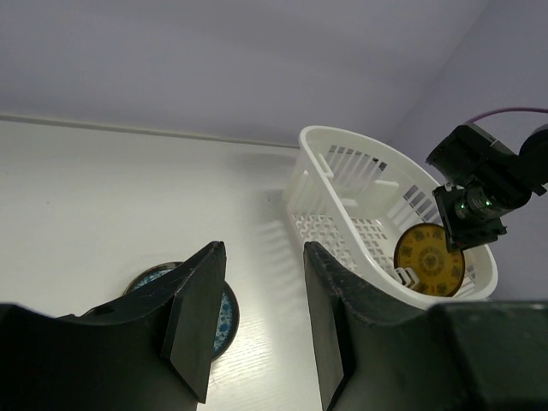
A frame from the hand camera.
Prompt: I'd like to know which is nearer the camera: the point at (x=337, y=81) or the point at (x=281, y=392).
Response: the point at (x=281, y=392)

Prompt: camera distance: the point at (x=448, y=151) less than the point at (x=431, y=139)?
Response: yes

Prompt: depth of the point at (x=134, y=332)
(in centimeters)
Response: 5.6 cm

